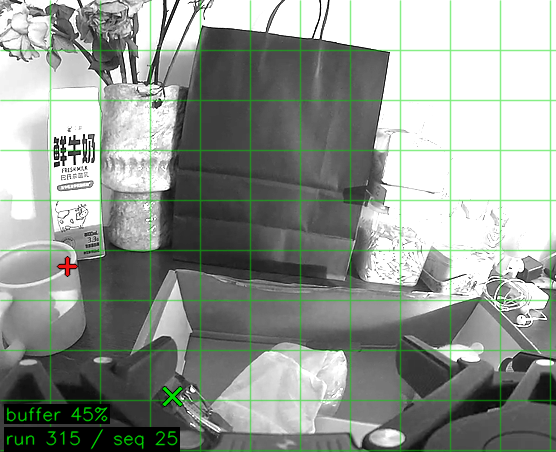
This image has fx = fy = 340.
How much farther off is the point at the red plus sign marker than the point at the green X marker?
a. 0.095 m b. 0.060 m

a

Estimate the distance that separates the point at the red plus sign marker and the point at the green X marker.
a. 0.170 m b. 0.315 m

a

